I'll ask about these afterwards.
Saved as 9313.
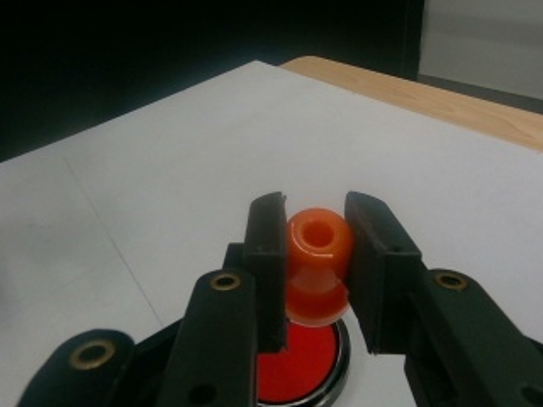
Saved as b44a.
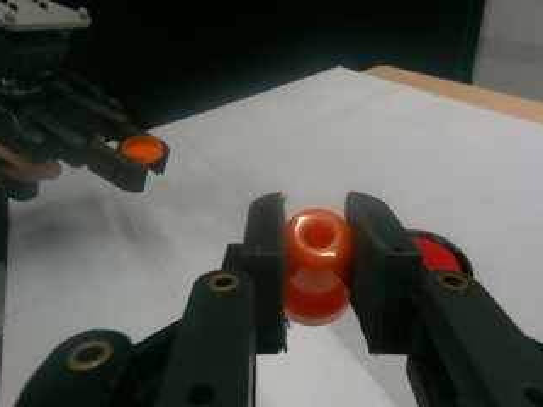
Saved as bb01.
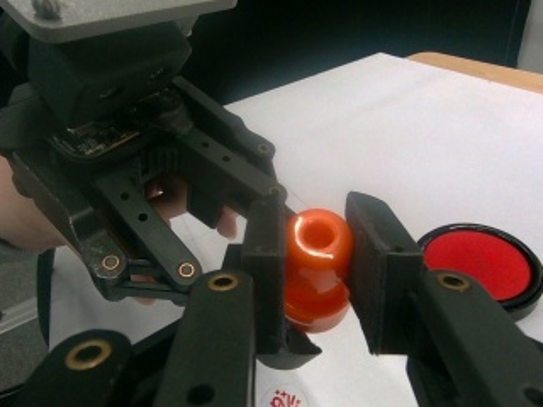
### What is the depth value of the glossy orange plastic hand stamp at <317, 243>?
3.7 inches

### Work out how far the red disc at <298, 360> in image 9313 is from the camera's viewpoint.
6.9 inches

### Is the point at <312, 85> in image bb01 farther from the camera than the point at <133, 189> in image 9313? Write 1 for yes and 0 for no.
1

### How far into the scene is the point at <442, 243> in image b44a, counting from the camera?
9.3 inches

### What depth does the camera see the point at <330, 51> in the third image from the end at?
39.0 inches

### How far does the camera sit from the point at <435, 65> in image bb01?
21.4 inches

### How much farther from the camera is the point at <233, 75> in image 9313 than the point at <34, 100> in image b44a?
10.2 inches

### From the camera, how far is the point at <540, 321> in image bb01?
7.3 inches

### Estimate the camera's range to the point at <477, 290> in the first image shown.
2.6 inches

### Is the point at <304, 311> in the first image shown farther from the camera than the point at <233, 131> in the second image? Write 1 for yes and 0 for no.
0

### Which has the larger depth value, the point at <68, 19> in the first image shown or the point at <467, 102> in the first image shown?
The point at <68, 19> in the first image shown

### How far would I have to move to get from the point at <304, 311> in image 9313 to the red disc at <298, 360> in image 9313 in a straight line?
3.7 inches

